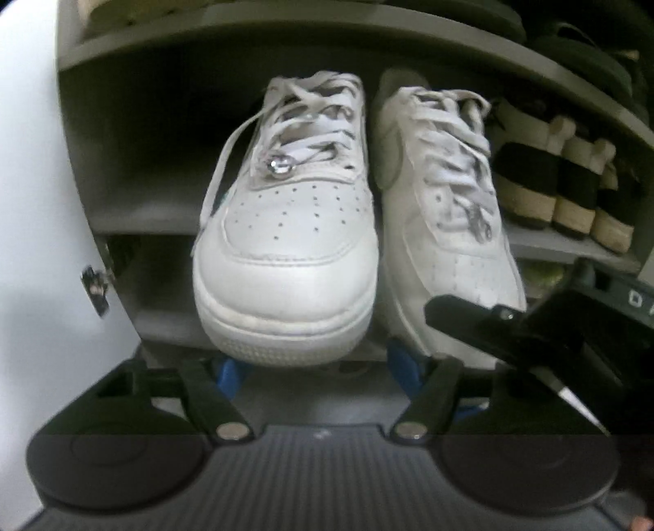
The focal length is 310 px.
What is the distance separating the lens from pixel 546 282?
295 millimetres

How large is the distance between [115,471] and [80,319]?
26.1 cm

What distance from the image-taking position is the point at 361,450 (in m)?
0.054

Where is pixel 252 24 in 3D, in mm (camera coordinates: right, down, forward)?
(-48, -161, 139)

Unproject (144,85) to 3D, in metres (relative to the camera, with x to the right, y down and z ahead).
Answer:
(-0.220, -0.231, 0.263)

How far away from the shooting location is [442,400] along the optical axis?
0.238 feet

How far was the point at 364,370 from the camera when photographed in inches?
21.08

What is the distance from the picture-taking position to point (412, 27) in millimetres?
139

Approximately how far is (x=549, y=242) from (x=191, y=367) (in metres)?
0.345

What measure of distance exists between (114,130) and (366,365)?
1.747 ft

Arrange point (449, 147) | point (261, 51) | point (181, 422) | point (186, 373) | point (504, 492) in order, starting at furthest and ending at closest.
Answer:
1. point (261, 51)
2. point (449, 147)
3. point (186, 373)
4. point (181, 422)
5. point (504, 492)

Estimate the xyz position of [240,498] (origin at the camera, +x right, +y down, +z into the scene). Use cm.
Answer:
(-1.5, 3.8, 4.0)

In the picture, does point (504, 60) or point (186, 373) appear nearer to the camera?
point (186, 373)

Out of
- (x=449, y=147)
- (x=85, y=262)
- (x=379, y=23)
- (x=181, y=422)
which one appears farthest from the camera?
(x=85, y=262)

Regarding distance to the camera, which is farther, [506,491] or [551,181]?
[551,181]

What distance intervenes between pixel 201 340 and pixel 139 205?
18.6cm

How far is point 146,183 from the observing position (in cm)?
27.9

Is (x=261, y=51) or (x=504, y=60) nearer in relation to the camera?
(x=504, y=60)

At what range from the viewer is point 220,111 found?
40.9 centimetres

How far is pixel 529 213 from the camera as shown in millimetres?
270

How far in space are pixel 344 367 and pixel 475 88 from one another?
0.530 metres

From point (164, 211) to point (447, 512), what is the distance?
0.289 meters

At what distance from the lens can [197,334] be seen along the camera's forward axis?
0.359 m
